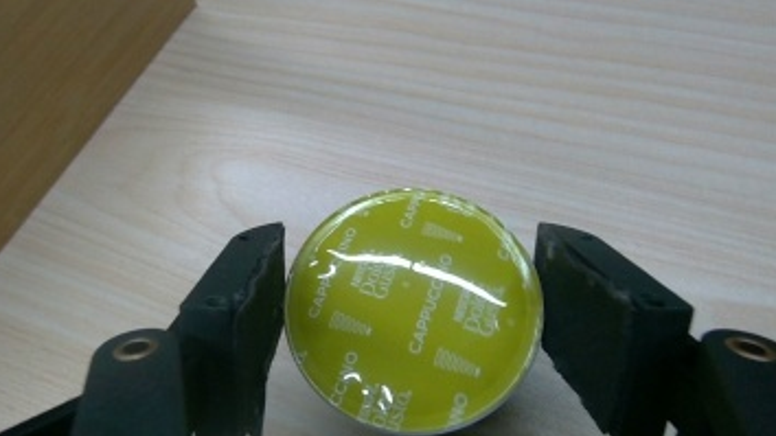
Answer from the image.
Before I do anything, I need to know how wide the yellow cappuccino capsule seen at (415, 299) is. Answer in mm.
46 mm
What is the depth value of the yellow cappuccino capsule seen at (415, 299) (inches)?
Close to 3.4 in.
